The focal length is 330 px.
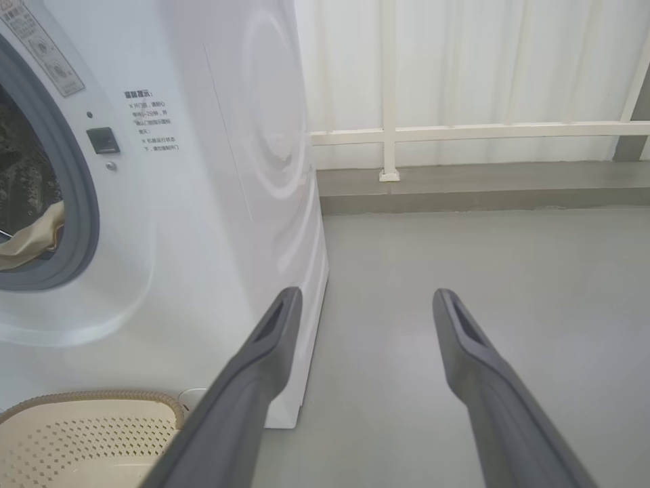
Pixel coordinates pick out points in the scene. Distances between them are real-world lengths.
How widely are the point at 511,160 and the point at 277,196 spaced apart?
1.127 meters

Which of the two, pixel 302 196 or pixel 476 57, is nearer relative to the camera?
pixel 302 196

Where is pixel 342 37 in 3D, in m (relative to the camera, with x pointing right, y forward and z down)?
(0.054, 1.104, -0.656)

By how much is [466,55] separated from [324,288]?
89.3 centimetres

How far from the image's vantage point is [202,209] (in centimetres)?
31.2

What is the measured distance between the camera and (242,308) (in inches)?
14.61

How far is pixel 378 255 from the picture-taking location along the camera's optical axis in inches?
37.24

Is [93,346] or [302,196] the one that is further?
[302,196]

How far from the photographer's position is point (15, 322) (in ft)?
1.507

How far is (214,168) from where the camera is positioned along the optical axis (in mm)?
303

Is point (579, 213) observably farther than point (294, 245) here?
Yes

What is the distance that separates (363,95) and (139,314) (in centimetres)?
103.3

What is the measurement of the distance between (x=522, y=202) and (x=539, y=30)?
526mm

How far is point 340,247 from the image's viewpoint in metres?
1.004

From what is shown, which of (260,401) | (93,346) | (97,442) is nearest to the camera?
(260,401)

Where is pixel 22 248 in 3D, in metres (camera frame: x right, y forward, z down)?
(-0.381, 0.442, 0.006)

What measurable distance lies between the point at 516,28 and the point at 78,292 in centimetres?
129.9

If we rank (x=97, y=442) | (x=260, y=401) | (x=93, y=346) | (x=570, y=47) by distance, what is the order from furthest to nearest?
(x=570, y=47) > (x=97, y=442) > (x=93, y=346) > (x=260, y=401)

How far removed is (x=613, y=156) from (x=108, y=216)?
62.18 inches

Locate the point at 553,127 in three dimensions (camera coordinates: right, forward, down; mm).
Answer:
(765, 1077, -394)

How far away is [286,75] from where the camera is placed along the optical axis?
526mm

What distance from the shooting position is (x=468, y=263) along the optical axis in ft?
2.821

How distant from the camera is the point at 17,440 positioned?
1.529ft
